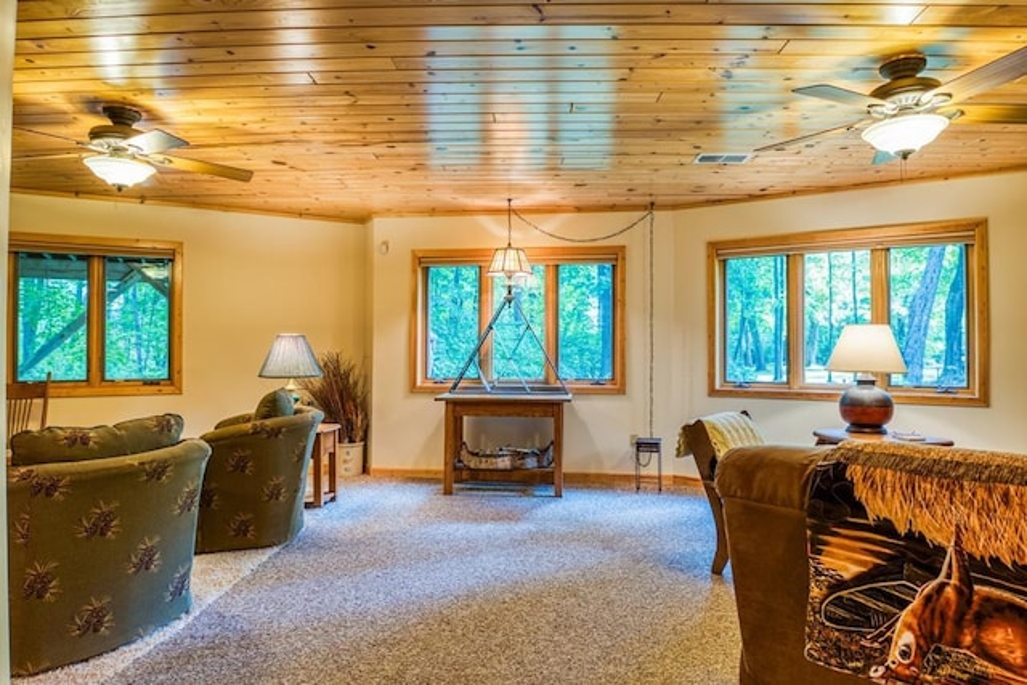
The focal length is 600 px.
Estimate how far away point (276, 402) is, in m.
3.484
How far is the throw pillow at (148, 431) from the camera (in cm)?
250.0
